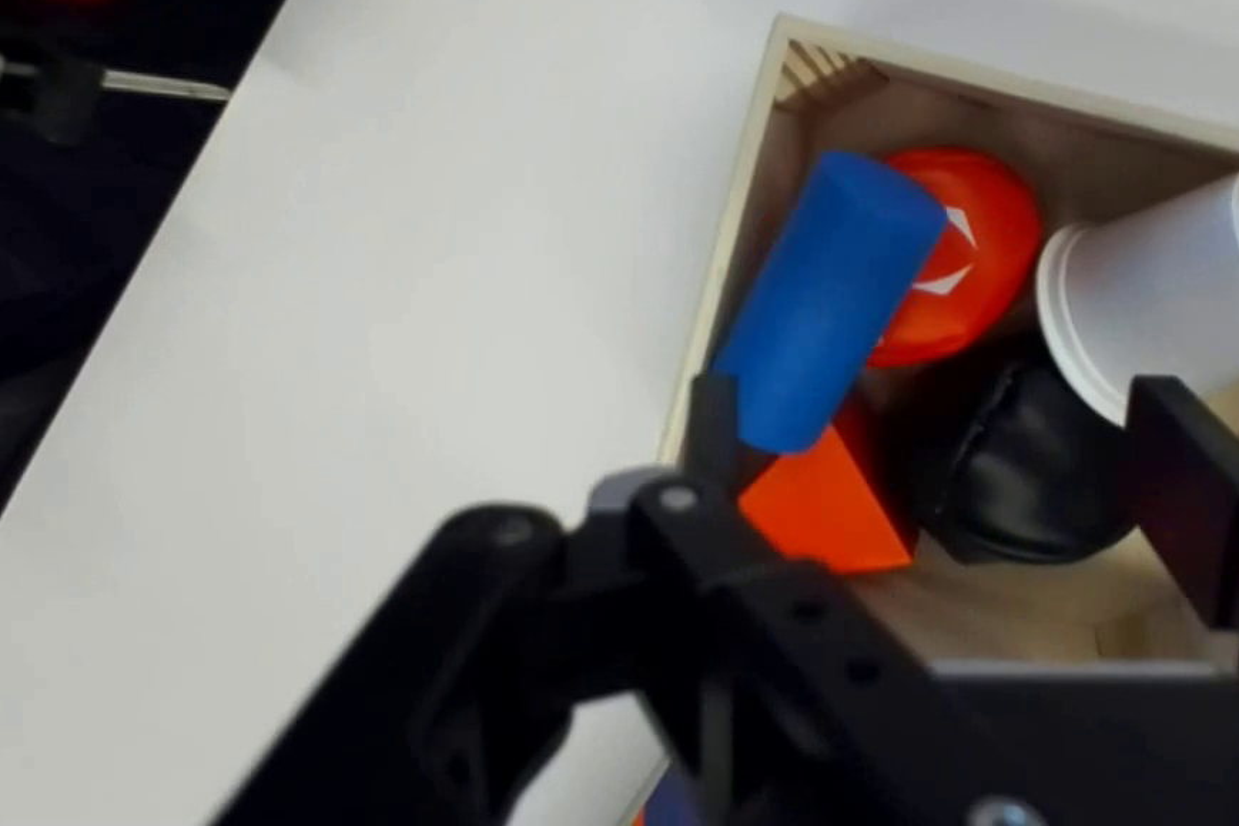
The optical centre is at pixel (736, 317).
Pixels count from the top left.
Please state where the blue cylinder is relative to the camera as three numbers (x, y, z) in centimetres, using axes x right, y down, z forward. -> (2.5, -1.8, 20.3)
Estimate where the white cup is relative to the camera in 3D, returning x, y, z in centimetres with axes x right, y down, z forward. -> (8.9, -0.6, 20.3)
